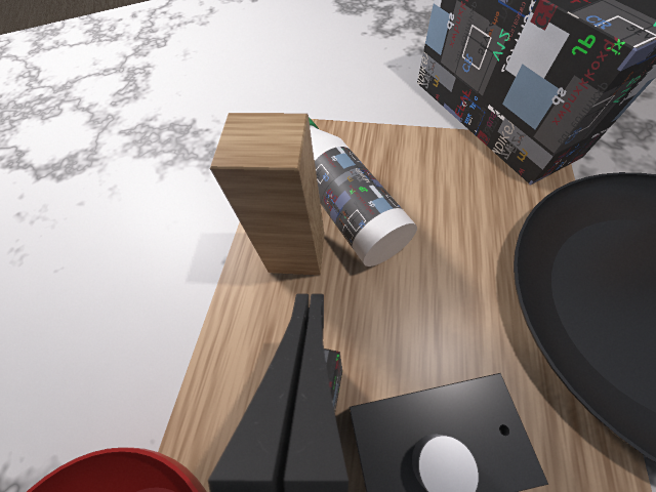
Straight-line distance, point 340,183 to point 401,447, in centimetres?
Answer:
16.8 cm
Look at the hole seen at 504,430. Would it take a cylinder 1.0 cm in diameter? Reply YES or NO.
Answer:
NO
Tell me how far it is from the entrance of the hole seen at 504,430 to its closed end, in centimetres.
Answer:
0.7 cm
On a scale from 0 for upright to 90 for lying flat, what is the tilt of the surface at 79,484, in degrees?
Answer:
26 deg
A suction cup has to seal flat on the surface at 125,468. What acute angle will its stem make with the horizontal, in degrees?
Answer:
32 deg
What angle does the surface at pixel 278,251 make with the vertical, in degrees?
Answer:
0 deg
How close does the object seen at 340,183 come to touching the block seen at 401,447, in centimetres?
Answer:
8.8 cm
